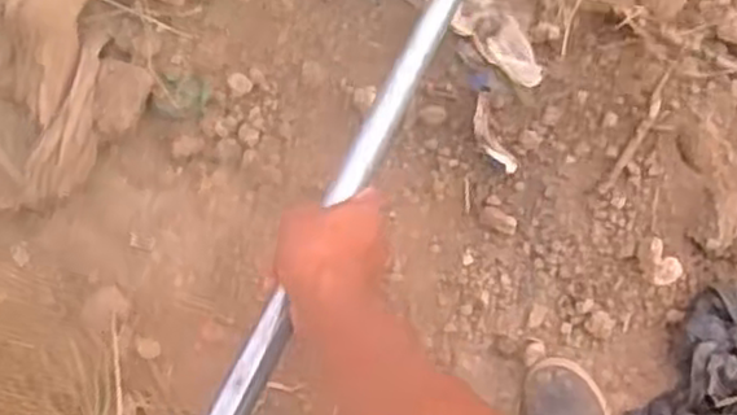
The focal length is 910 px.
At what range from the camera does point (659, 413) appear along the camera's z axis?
3.868ft

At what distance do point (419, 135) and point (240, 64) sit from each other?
26.5 cm

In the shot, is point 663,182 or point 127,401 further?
point 127,401

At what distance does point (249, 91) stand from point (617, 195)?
1.699ft

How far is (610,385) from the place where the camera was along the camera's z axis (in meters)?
1.201

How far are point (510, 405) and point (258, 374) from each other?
0.713m

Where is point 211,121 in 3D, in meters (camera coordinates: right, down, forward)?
(-0.218, -0.121, 1.281)

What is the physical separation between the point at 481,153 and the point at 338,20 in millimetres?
260

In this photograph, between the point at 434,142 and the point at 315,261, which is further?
the point at 434,142

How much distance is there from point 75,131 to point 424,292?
1.677 feet

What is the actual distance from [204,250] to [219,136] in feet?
0.544

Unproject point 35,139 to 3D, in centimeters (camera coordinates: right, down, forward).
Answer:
(-44.6, -9.2, 123.4)

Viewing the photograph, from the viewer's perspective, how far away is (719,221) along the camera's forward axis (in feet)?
3.812

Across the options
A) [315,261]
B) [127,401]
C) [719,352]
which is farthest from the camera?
[127,401]

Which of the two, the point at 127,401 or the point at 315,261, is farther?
the point at 127,401

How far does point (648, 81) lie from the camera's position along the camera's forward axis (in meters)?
1.162

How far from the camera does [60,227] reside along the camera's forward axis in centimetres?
134.0

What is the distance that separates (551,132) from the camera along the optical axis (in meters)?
1.190

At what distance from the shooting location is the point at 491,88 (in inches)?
46.79

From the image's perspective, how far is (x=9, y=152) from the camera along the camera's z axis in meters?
1.313

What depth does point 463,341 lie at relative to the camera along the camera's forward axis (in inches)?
48.90

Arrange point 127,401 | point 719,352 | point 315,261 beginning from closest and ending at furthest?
point 315,261
point 719,352
point 127,401

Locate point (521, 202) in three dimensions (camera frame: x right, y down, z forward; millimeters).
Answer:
(206, -7, 1223)
